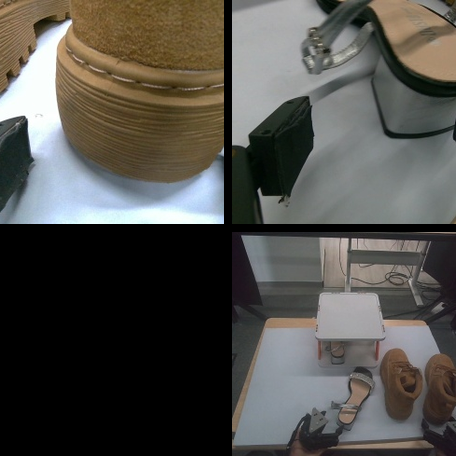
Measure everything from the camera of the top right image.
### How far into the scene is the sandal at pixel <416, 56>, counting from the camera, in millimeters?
Roughly 98 mm.

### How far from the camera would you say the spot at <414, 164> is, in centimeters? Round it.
Estimated at 12 cm.

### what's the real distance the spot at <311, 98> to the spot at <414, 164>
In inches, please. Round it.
It comes to 3 in.

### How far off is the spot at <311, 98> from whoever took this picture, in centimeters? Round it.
Around 15 cm.

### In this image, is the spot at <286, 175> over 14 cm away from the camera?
no

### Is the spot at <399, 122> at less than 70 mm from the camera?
no

